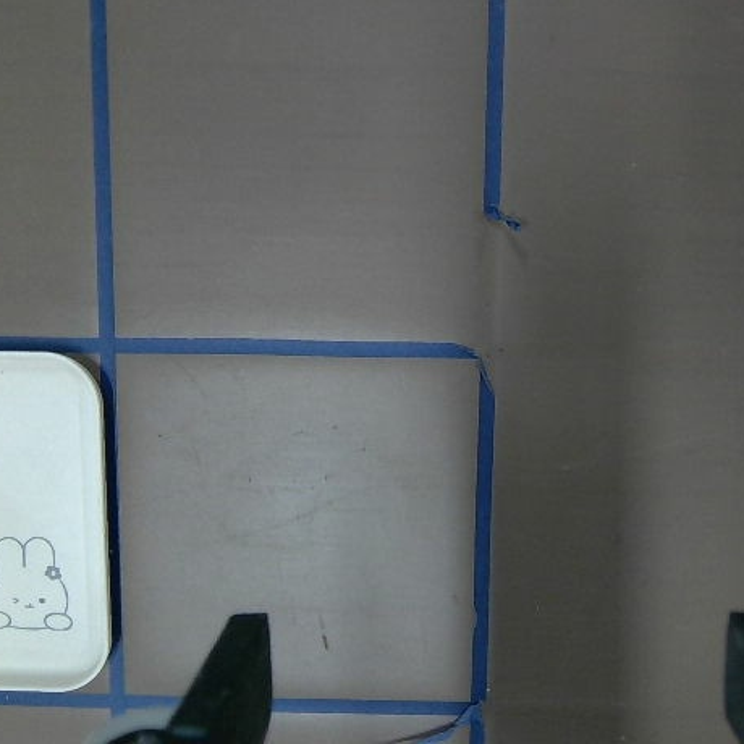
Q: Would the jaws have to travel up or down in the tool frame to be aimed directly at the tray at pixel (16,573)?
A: Down.
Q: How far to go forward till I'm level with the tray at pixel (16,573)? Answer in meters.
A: 0.313 meters.
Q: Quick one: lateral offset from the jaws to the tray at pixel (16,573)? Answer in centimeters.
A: 29.5 centimeters left.
